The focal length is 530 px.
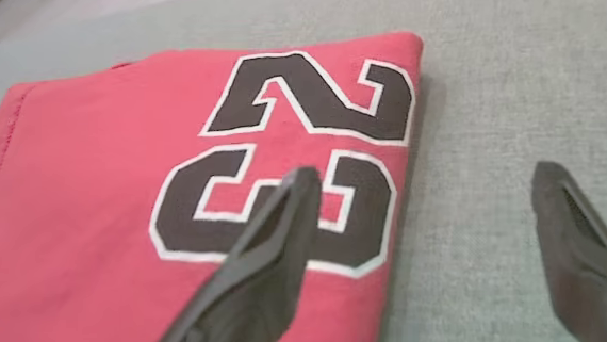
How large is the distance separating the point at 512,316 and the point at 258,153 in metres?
0.096

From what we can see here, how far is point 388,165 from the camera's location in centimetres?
17.3

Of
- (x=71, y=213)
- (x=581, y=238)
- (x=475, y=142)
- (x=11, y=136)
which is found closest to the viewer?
(x=581, y=238)

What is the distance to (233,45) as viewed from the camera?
1.050ft

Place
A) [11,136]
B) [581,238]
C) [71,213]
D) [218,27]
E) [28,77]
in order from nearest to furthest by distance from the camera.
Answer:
[581,238], [71,213], [11,136], [218,27], [28,77]

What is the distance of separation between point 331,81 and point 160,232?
7.6cm

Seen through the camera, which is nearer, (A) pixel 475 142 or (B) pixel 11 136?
(A) pixel 475 142

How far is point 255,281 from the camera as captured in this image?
8.3 cm

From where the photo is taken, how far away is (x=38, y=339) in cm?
18.2

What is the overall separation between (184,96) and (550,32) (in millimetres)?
156

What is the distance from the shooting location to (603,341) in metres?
0.068

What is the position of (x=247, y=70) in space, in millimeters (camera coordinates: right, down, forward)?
(-22, -40, 216)

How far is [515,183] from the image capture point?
0.164 metres

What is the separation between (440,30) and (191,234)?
148 mm

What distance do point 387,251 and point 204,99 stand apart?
101mm

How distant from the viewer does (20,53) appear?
483 millimetres

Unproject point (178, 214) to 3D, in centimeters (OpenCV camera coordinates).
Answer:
(-3.8, 1.3, 17.9)

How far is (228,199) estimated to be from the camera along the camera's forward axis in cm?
17.4

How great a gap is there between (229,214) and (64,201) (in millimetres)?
82

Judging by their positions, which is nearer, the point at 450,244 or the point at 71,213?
the point at 450,244

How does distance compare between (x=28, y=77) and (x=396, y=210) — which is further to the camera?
(x=28, y=77)

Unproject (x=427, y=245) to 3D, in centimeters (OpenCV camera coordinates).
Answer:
(3.9, 2.4, 16.6)

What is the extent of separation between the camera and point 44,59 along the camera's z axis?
447 millimetres
